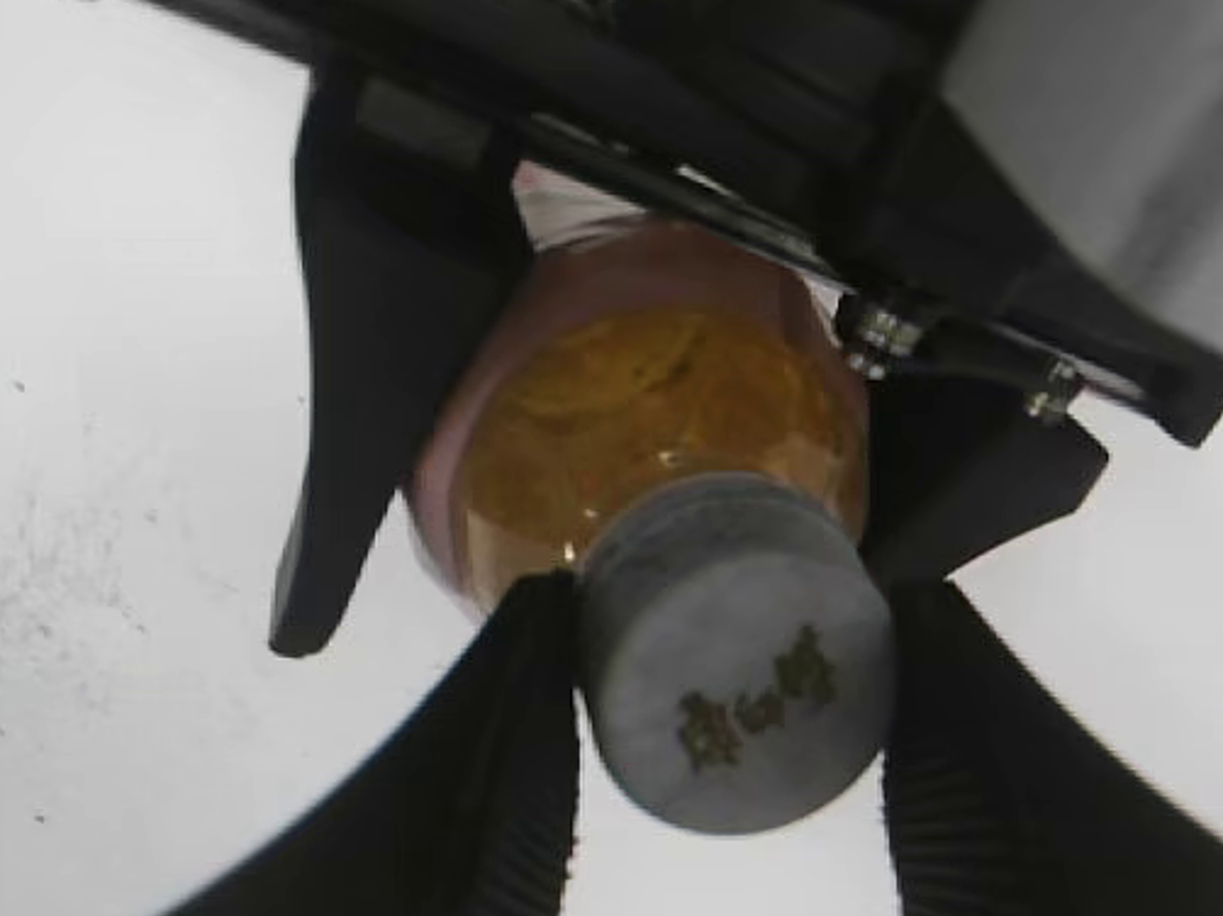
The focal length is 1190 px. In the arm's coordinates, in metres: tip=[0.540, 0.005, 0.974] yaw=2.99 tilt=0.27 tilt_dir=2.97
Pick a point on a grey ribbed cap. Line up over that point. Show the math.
Grey ribbed cap: pixel (734, 680)
Spot straight below the gripper: (740, 675)
Offset right in the picture ≈ -0.005 m
Offset up in the picture ≈ 0.011 m
Picture right, in the arm's axes = (cos(yaw), sin(yaw)) = (cos(2.99), sin(2.99)) = (-0.989, 0.151)
Picture up, in the arm's axes = (-sin(yaw), cos(yaw)) = (-0.151, -0.989)
Move = offset right * picture right + offset up * picture up = -0.005 * (-0.989, 0.151) + 0.011 * (-0.151, -0.989) = (0.003, -0.012) m
New position = tip + move = (0.540, 0.005) + (0.003, -0.012) = (0.543, -0.007) m
Length of the move = sqrt(0.003^2 + (-0.012)^2) = 0.012 m
Already lined up (within 0.02 m)? 0.012 < 0.02, so yes
